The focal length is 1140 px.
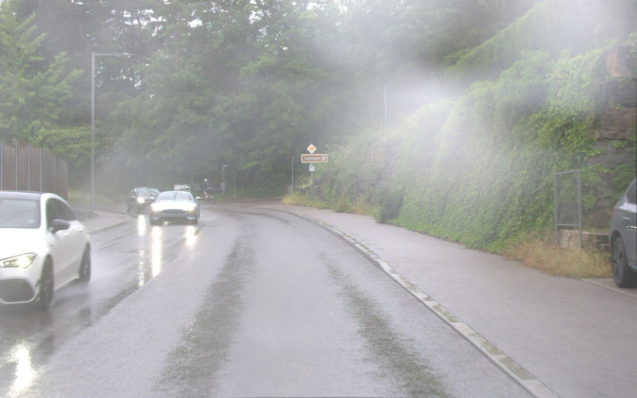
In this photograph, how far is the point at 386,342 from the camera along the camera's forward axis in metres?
10.8

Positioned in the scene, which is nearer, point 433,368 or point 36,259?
point 433,368

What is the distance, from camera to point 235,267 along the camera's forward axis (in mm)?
20359

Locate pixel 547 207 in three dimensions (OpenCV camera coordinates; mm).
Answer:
(4082, 215, 20044)

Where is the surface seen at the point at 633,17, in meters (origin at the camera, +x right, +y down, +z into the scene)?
(5.72, -3.19, 20.49)

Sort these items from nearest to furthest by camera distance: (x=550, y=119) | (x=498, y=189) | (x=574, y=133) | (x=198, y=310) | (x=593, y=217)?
(x=198, y=310) < (x=593, y=217) < (x=574, y=133) < (x=550, y=119) < (x=498, y=189)

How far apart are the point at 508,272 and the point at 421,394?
31.7 feet

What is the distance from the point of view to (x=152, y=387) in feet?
27.8

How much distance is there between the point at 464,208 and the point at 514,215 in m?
5.20

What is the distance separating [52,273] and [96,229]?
2845mm

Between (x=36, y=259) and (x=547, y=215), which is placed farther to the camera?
(x=547, y=215)

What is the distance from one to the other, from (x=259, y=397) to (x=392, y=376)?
141 cm

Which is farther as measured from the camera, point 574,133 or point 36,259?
point 574,133

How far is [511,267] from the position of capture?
18418 mm

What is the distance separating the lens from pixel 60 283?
14.1 metres

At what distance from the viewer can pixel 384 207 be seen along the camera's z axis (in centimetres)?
4420

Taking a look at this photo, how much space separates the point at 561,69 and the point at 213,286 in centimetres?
886

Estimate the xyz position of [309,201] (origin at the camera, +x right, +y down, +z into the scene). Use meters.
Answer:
(-0.40, 0.37, 67.27)

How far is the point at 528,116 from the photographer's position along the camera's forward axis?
2259cm

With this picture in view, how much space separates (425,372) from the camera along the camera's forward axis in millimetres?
9200

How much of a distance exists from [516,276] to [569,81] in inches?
211

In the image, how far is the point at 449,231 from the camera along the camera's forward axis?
27.0 metres

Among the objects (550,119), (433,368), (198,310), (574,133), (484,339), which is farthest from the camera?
(550,119)
